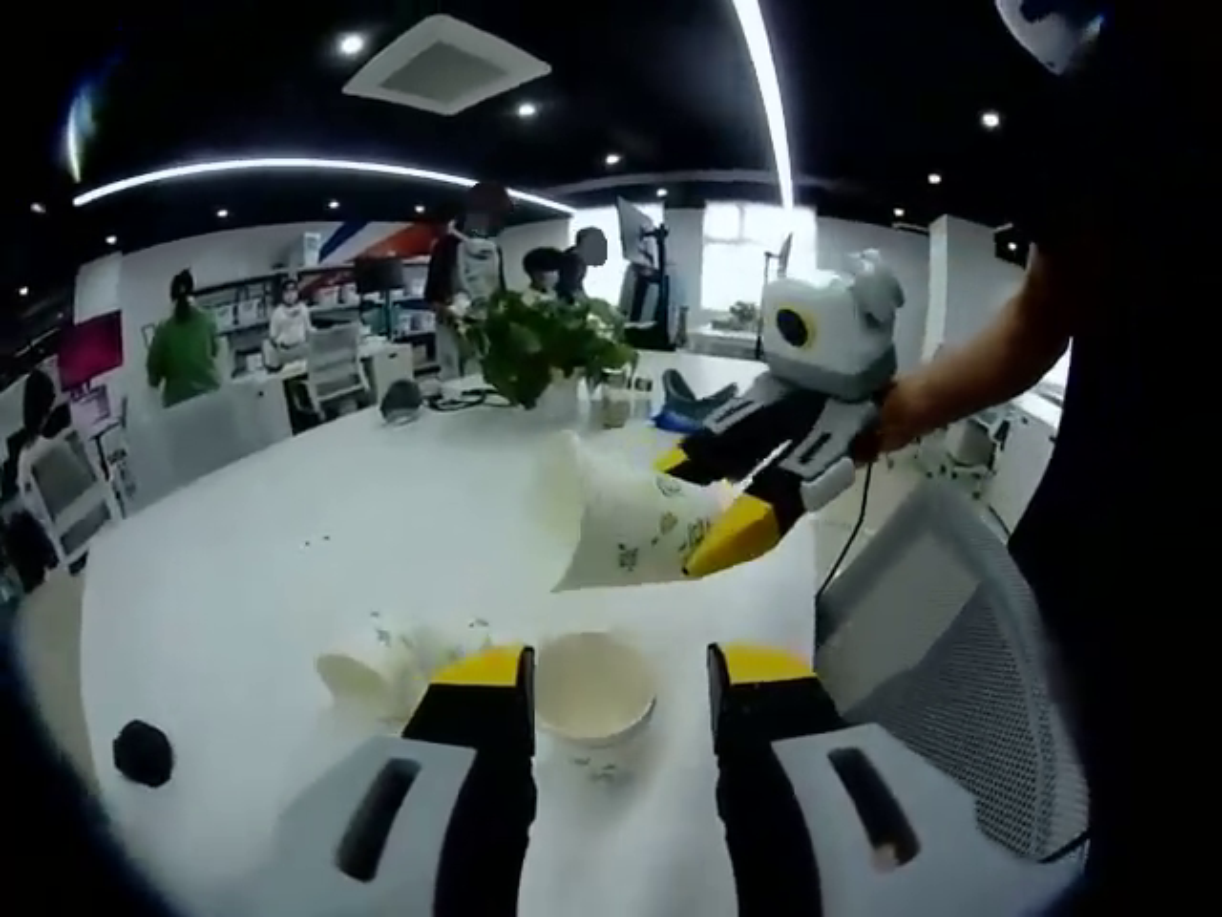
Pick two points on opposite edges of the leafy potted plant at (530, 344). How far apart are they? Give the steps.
True size ≈ 31.1 cm
Opposite edges: (482, 364), (615, 309)
Apparent size = √((615 - 482)² + (364 - 309)²) = 144 px
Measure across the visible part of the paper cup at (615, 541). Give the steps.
True size ≈ 5.4 cm
Opposite edges: (600, 586), (641, 466)
Apparent size = √((641 - 600)² + (586 - 466)²) = 127 px
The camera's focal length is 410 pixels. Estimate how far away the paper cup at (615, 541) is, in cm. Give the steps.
Depth = focal length × true size / apparent size = 410 × 5.4 / 127 = 17.4 cm
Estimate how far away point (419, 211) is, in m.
4.805
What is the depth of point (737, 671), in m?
0.087
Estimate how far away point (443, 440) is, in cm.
79.5
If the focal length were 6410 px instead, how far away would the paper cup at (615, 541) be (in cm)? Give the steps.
Depth = focal length × true size / apparent size = 6410 × 5.4 / 127 = 272.6 cm
